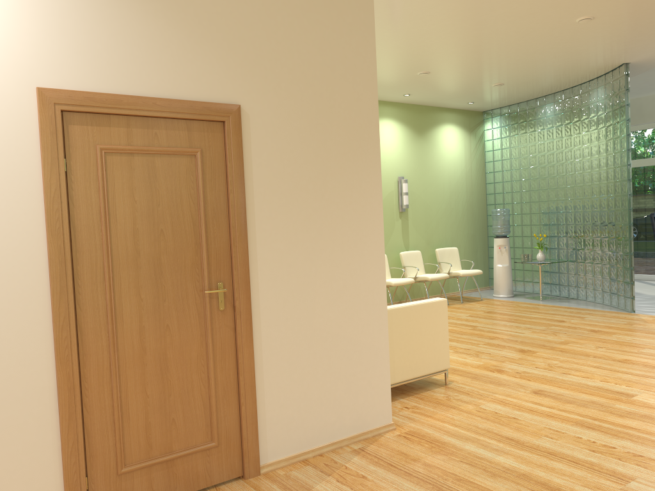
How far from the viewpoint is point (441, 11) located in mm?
5313

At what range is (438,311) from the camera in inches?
187

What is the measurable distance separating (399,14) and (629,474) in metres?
4.20

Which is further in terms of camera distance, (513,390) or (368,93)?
(513,390)

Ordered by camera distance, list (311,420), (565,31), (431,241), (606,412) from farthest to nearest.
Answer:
(431,241), (565,31), (606,412), (311,420)

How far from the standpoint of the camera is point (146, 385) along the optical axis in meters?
2.91

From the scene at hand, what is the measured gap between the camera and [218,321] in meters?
3.14

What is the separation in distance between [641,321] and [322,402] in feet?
17.5

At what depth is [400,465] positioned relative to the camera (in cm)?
331

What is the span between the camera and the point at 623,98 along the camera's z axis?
7617 mm

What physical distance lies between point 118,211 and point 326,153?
1.33 meters

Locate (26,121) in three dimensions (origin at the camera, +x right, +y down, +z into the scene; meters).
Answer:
(-1.37, -0.56, 2.58)

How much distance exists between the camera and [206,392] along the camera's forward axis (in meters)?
3.10

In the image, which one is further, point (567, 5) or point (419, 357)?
point (567, 5)

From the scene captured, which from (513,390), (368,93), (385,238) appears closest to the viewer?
(368,93)

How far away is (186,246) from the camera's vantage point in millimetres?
3031

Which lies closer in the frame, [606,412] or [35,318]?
[35,318]

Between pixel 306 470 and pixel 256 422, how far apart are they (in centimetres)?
41

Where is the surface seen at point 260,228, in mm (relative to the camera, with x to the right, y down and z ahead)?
(-390, -98, 3278)

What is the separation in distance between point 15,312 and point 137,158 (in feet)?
3.03

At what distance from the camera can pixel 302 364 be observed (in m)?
3.45

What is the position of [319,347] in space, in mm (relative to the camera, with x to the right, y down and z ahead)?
(-50, 634, 3527)

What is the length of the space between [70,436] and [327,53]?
8.45ft
